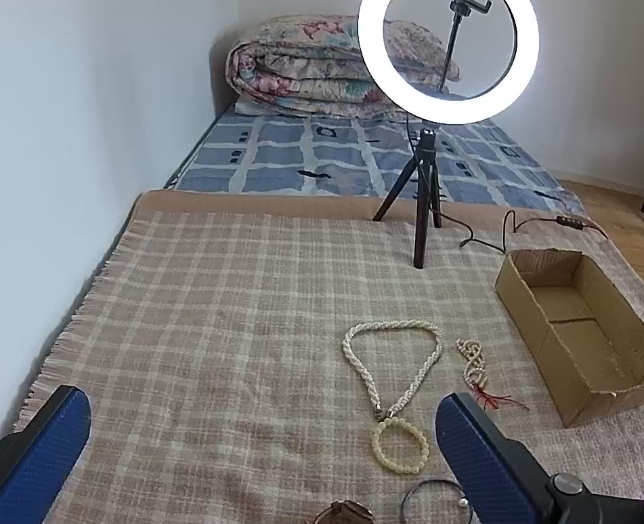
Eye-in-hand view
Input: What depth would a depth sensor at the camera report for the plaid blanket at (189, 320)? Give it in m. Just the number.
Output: 0.493
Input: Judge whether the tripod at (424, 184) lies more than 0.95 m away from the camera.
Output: nope
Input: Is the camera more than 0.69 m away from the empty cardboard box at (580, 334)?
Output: nope
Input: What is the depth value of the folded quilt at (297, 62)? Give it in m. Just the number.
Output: 1.190
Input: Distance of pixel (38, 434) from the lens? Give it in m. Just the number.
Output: 0.071
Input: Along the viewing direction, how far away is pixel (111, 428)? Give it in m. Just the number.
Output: 0.358
